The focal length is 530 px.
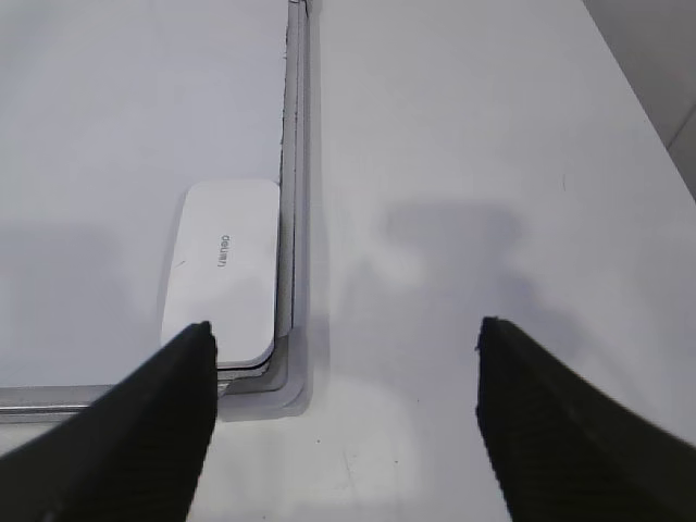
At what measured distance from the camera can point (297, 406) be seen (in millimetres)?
296

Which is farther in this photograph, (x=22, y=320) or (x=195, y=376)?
(x=22, y=320)

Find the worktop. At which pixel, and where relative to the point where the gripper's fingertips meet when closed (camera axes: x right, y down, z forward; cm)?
[469, 164], offset (9.5, -8.6, 29.9)

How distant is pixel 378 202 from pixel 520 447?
307 millimetres

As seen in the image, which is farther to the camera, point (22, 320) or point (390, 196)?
point (390, 196)

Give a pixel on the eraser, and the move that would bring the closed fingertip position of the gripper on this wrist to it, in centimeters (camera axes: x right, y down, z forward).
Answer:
[222,265], offset (-7.3, -1.1, 19.0)

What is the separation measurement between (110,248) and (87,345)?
71 mm

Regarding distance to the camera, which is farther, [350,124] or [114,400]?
[350,124]

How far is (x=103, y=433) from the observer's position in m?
0.08

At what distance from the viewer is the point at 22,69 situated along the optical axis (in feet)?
1.57

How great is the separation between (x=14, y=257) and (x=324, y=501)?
25.5cm

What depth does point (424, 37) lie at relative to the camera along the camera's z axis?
0.52 metres

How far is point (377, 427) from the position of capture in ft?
0.98

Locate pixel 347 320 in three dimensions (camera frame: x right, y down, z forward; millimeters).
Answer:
(-2, 50, 338)

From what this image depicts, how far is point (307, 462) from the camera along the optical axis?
0.29 metres

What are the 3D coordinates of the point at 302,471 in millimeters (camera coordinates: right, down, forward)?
(-25, 123, 286)

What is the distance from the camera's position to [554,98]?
0.47 m

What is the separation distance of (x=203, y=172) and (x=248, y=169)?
33mm

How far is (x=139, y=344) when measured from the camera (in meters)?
0.32
